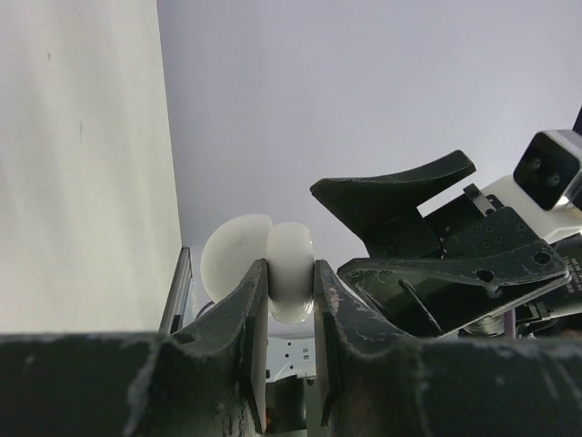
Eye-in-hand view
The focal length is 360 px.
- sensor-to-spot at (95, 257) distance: 11.6 inches
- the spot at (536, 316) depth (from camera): 11.2 inches
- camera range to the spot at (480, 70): 29.0 inches
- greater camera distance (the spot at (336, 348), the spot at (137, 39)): the spot at (137, 39)
